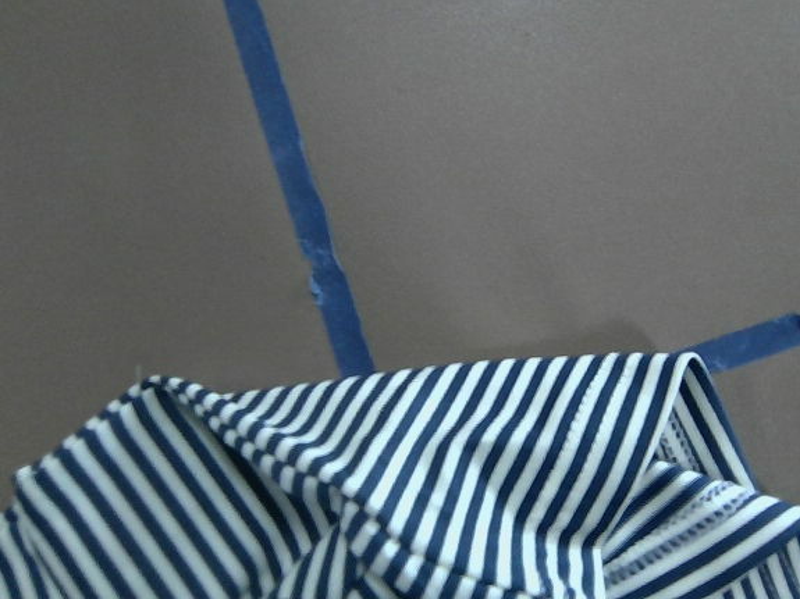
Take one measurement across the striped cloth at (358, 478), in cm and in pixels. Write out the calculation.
Real size ≈ 19.6 cm
Edge pixels: (17, 481), (752, 475)
Apparent size = √((752 − 17)² + (481 − 475)²) = 735 px
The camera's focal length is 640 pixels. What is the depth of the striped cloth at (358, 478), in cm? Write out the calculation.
Distance = focal length × real size / apparent size = 640 × 19.6 / 735 = 17.1 cm
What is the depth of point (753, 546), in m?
0.170
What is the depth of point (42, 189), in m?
0.182
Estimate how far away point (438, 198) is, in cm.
18.7
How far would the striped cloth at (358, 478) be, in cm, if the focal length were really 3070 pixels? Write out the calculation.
Distance = focal length × real size / apparent size = 3070 × 19.6 / 735 = 81.9 cm
